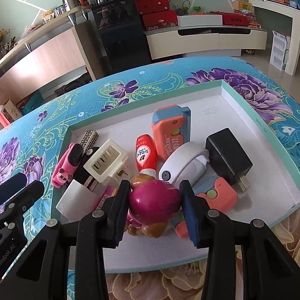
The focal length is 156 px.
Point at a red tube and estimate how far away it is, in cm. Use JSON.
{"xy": [145, 153], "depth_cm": 18.6}
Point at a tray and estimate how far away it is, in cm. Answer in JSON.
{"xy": [238, 99], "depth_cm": 21.1}
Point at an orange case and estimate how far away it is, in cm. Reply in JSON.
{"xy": [170, 131], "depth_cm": 15.4}
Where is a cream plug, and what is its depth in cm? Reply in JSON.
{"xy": [105, 160], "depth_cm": 18.7}
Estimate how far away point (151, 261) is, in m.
0.13
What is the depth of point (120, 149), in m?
0.19
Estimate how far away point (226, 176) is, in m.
0.14
